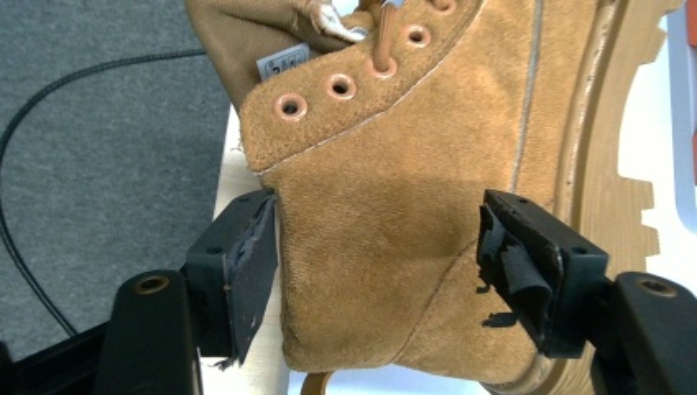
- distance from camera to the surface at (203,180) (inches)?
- Approximately 31.4in.
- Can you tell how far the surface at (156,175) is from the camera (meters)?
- The depth is 0.777m.
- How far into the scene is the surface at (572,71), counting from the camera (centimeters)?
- Roughly 12.7cm.
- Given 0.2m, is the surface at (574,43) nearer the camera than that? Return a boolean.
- True
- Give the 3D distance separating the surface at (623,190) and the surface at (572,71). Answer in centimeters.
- They're about 4.9cm apart.
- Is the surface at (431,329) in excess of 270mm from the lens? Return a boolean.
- False
